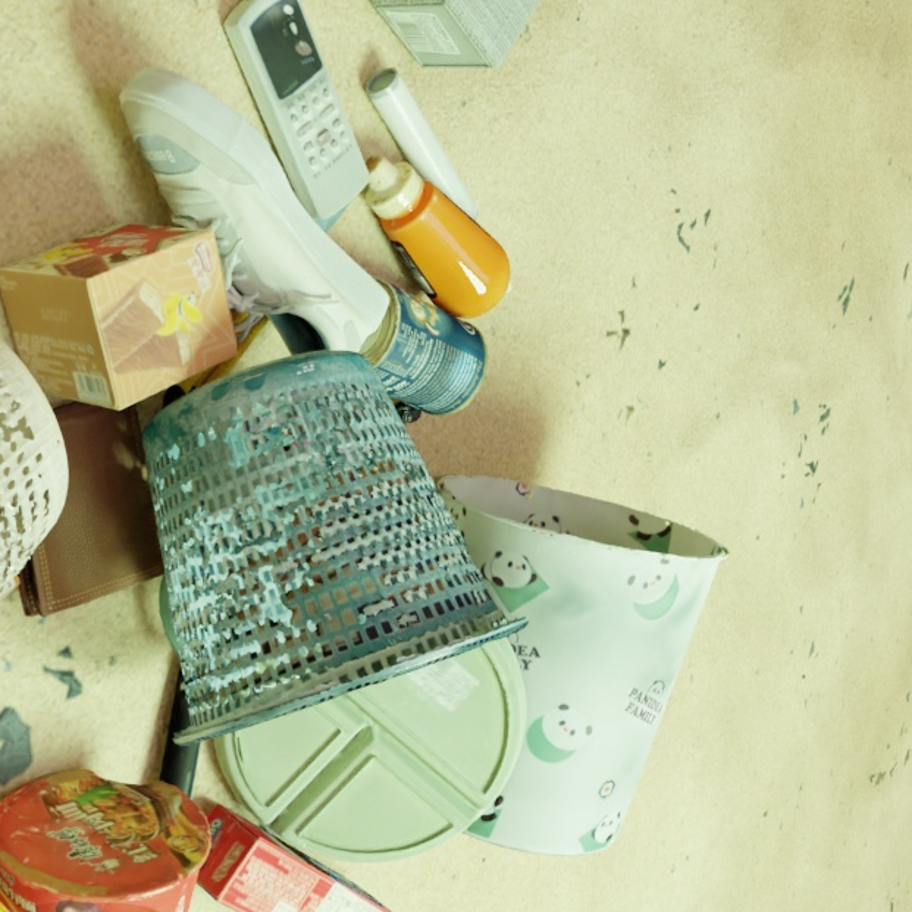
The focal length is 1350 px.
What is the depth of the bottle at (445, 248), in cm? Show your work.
Endpoints: (369, 163), (507, 289)
Actual size ≈ 13.8 cm
Apparent size = sqrt((507 - 369)^2 + (289 - 163)^2) = 187 px
Distance = focal length * actual size / apparent size = 1350 * 13.8 / 187 = 99.6 cm
